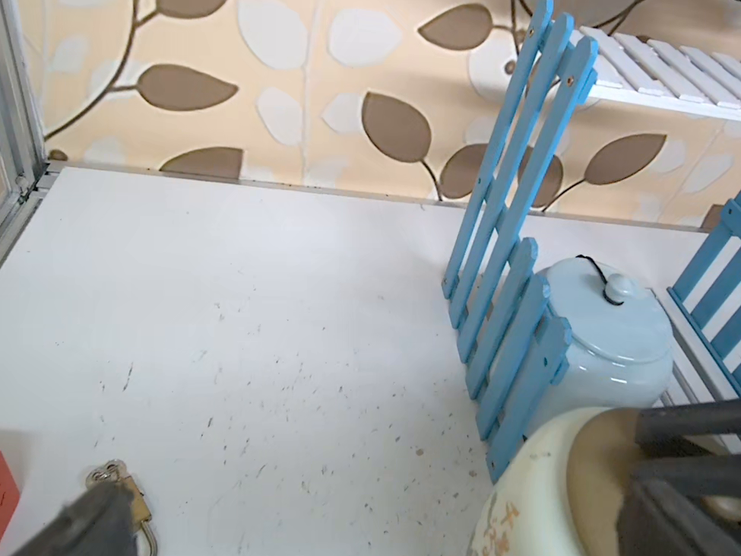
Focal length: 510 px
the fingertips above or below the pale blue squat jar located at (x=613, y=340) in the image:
below
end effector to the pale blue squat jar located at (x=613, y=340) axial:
223 millimeters
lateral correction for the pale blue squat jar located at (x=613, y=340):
right
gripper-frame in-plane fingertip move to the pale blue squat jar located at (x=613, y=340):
164 millimeters right, 147 millimeters down
